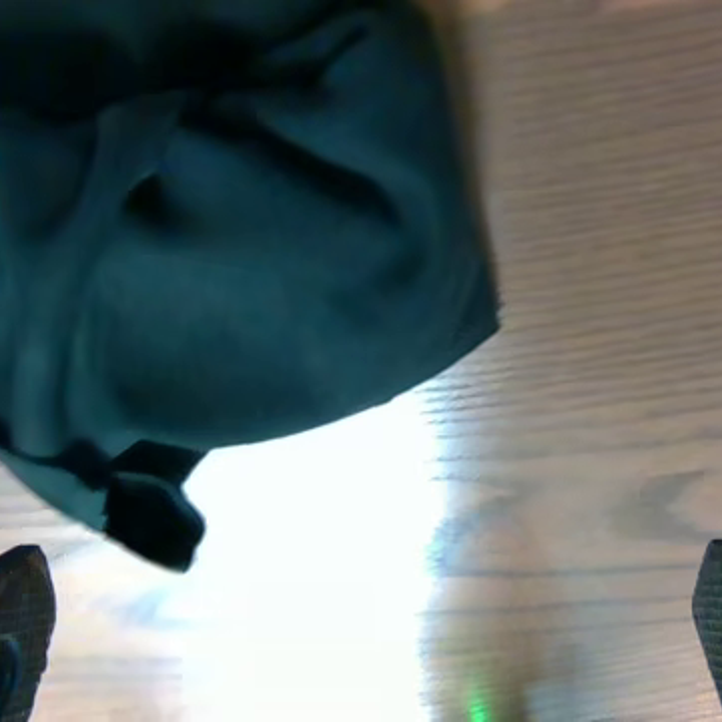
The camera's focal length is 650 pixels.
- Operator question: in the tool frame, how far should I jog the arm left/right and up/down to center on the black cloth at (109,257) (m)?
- 0.066m to the left and 0.026m up
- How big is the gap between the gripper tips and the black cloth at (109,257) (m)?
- roughly 0.114m
